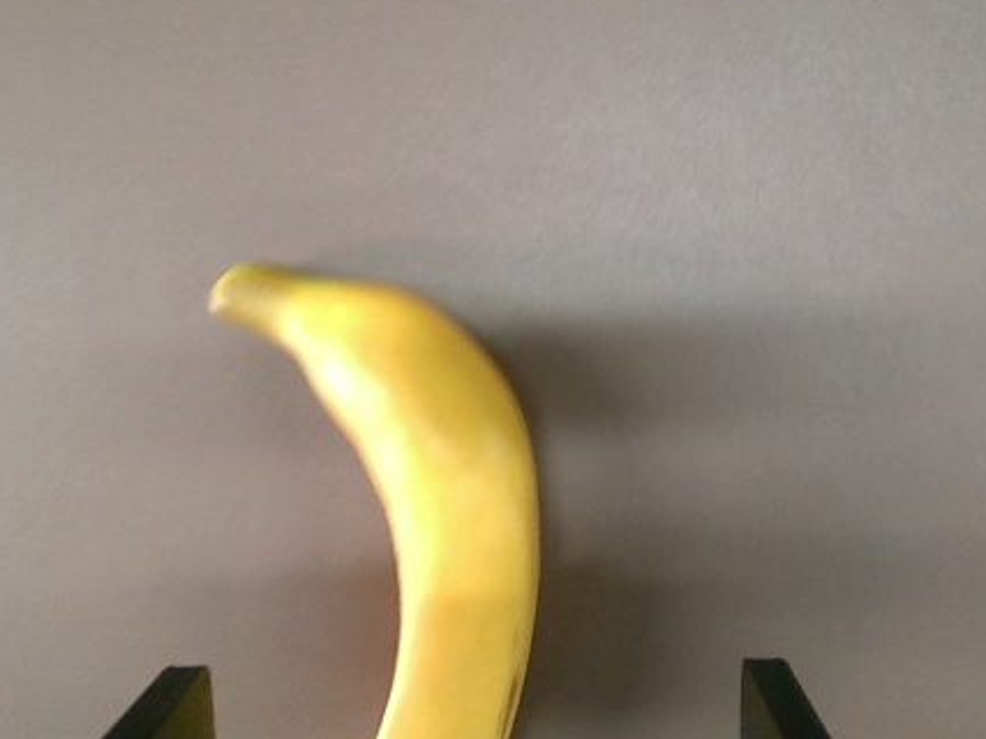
Prompt: What distance lies between the long curved yellow banana and the tips of the gripper? Tell me briefly.
Response: The distance separating the long curved yellow banana from the fingertips is 7.9 cm.

